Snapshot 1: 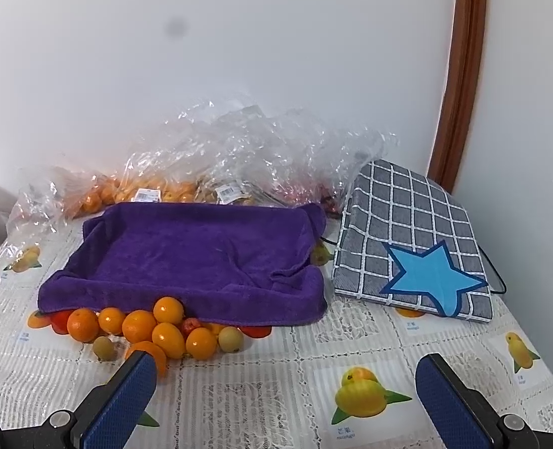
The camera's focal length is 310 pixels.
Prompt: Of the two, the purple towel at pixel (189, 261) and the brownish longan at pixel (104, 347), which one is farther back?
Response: the purple towel

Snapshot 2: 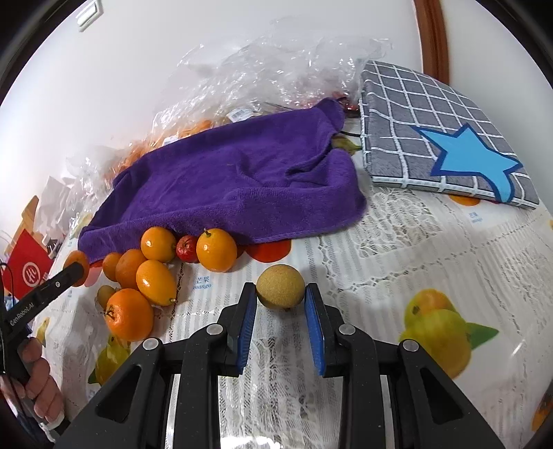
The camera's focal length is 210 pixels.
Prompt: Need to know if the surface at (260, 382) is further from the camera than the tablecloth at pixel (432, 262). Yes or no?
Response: no

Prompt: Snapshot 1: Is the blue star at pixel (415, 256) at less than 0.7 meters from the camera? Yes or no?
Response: yes

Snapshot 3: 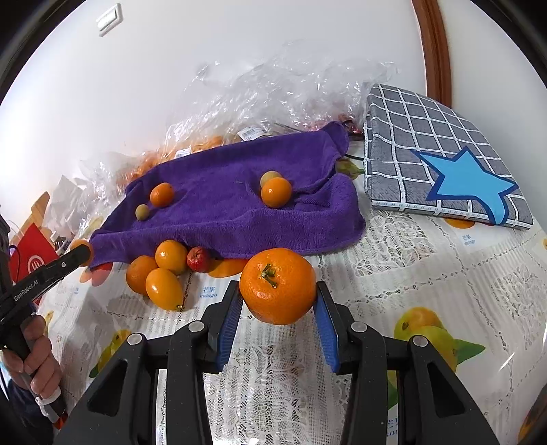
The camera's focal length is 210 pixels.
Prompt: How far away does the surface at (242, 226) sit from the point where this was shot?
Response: roughly 0.163 meters

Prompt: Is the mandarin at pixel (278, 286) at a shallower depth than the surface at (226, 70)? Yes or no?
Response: yes

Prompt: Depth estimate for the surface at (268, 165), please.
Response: roughly 0.305 meters

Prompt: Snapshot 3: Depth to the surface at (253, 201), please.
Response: roughly 0.234 meters

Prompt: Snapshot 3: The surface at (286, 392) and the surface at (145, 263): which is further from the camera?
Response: the surface at (145, 263)

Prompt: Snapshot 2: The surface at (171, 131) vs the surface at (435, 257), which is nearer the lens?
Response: the surface at (435, 257)

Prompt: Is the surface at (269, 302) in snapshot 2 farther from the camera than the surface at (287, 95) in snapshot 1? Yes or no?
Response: no

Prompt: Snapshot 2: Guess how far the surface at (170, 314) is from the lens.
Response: roughly 0.145 meters

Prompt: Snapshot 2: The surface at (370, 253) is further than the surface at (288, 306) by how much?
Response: roughly 0.034 meters

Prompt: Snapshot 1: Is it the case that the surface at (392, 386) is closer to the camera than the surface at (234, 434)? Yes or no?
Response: no

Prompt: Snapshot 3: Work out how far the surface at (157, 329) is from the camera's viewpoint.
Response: roughly 0.148 meters

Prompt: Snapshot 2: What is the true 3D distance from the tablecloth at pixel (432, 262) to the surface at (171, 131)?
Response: roughly 0.482 meters

